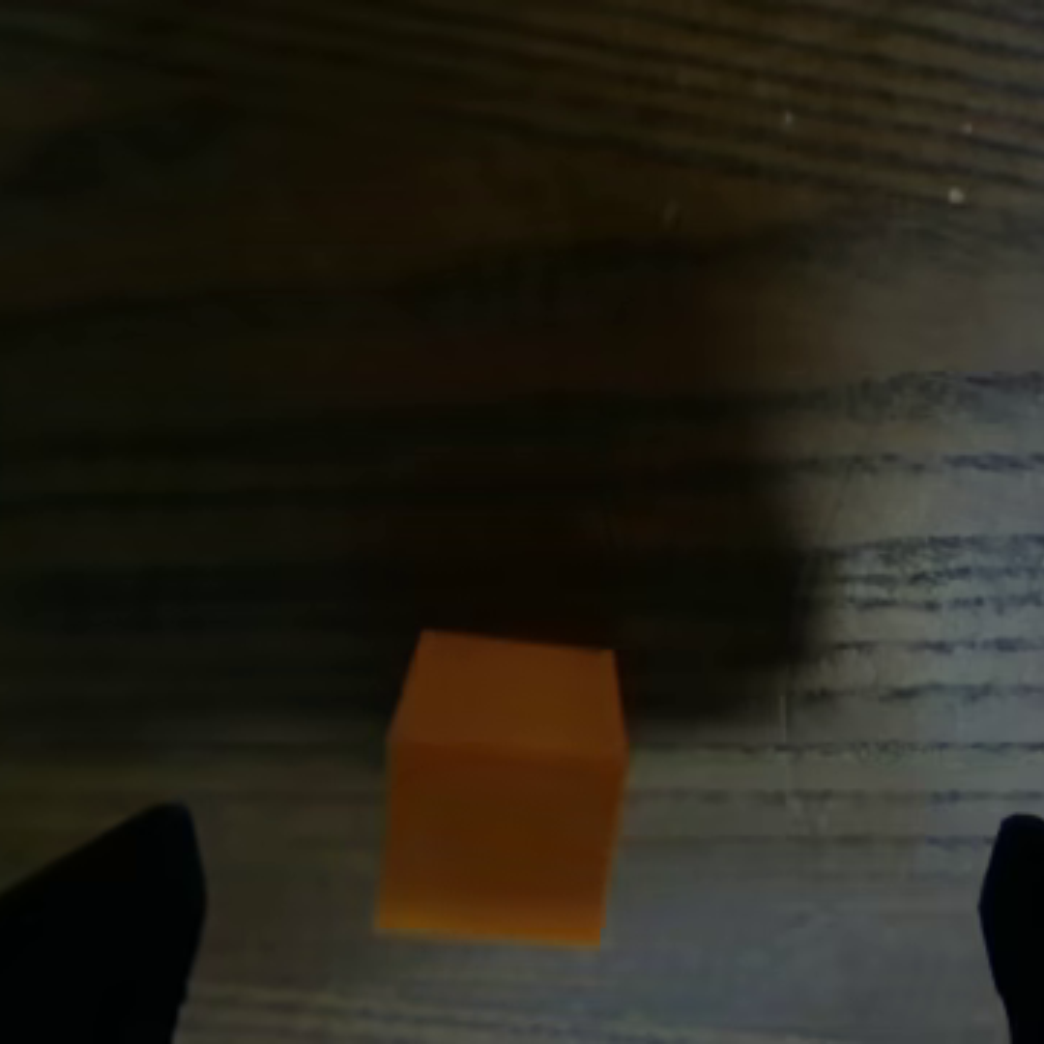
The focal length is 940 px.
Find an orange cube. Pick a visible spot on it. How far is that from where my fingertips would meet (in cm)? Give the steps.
Where the fingertips would meet: pixel (582, 871), depth ≈ 9.6 cm
Orange cube: pixel (506, 790), depth ≈ 9.8 cm
Forward = object depth - fingertip depth = 9.8 - 9.6 = 0.2 cm
Right of the fingertips ≈ -0.8 cm
Down from the fingertips ≈ -0.8 cm
Total distance = √(forward² + right² + down²) = √(0.2² + (-0.8)² + (-0.8)²) = 1.1 cm
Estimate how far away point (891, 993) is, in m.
0.140
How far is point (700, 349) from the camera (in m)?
0.112
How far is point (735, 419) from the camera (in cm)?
11.5
